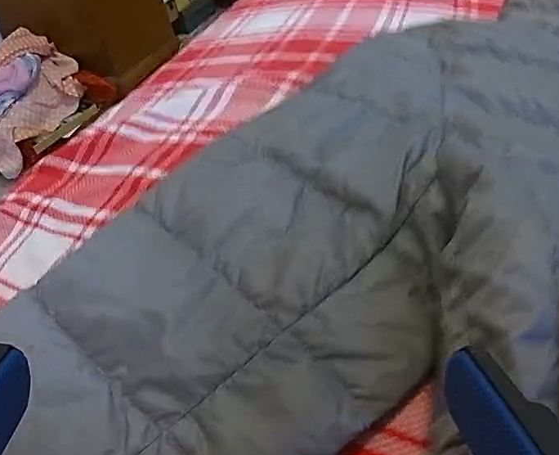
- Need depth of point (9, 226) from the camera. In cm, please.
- About 31.4 cm from the camera.
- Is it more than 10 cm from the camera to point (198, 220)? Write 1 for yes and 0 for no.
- 1
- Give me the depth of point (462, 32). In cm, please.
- Approximately 32.3 cm.
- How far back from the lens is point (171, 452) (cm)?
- 17.0 cm.
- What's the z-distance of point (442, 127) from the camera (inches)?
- About 9.7 in.
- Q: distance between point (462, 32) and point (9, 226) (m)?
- 0.349 m or so.
